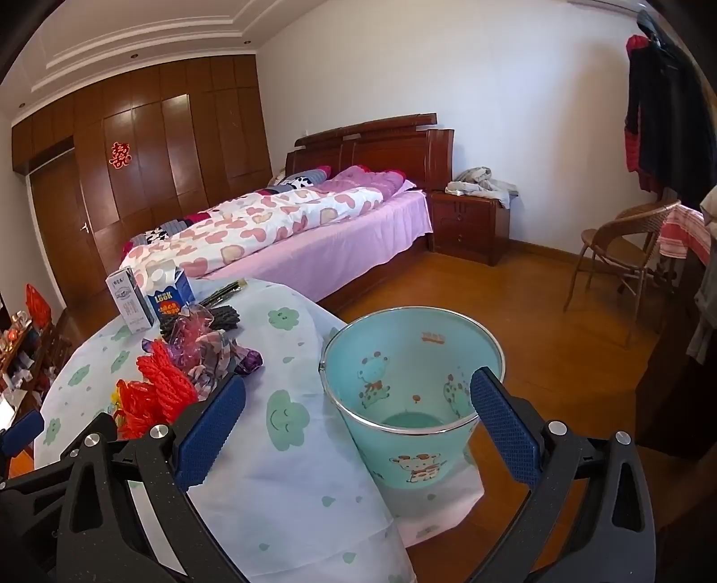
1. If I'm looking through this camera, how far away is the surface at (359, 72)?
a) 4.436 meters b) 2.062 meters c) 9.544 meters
b
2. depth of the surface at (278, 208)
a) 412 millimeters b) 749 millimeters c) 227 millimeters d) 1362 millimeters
d
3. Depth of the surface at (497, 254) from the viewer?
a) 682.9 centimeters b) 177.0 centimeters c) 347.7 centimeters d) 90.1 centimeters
b
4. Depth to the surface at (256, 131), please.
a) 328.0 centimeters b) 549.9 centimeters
a
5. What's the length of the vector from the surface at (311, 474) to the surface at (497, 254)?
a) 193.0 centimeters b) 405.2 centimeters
a
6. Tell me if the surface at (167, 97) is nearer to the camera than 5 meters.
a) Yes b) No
a
